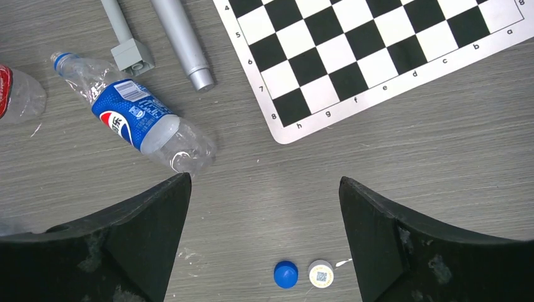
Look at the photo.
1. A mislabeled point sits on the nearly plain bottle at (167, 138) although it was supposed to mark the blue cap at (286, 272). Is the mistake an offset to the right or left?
left
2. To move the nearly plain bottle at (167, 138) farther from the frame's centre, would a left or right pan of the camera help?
right
